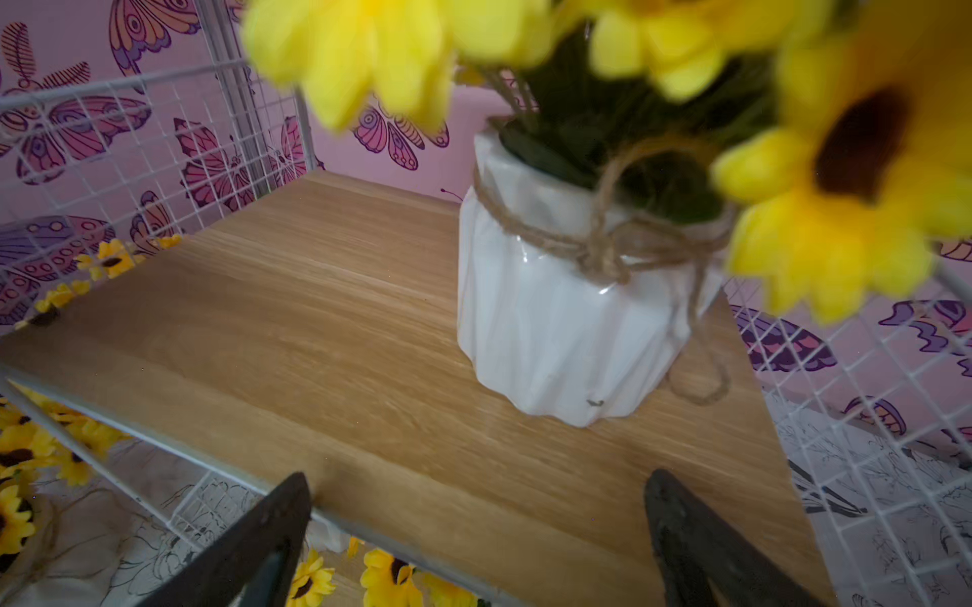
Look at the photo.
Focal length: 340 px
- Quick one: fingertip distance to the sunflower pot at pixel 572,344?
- The distance from the fingertips to the sunflower pot at pixel 572,344 is 47 millimeters.
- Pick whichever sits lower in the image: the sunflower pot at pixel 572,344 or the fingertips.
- The fingertips are lower in the image.
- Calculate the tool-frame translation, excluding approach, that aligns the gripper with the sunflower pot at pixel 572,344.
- To line the gripper up with the sunflower pot at pixel 572,344 in its own frame, it should move 27 millimeters right and 31 millimeters up.
